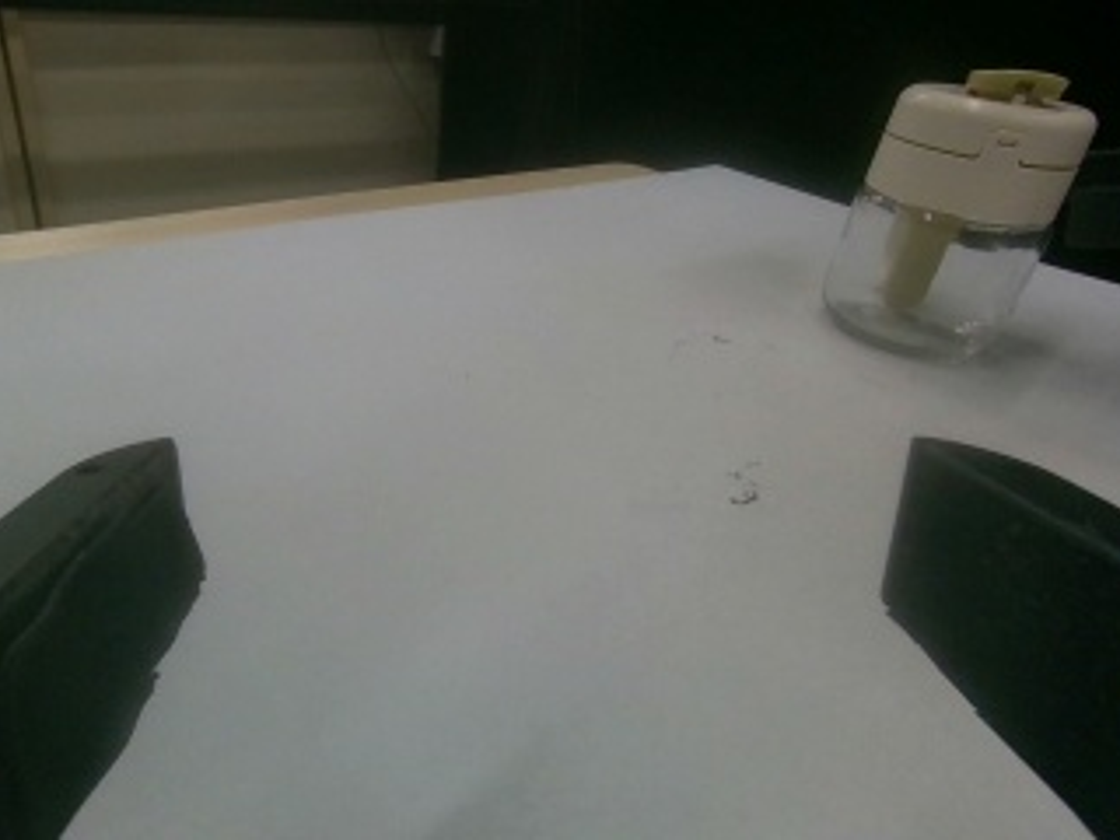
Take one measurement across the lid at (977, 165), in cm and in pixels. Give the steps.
True size: about 6.6 cm
Edges: (964, 219), (1001, 70)
Size in pixels = sqrt((1001 - 964)^2 + (219 - 70)^2) = 154 px
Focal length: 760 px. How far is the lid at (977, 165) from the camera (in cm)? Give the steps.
Depth = focal length * true size / size in pixels = 760 * 6.6 / 154 = 32.6 cm
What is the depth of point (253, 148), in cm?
157.2
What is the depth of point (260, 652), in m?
0.182
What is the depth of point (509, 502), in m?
0.241
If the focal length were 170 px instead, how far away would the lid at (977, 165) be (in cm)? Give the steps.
Depth = focal length * true size / size in pixels = 170 * 6.6 / 154 = 7.3 cm
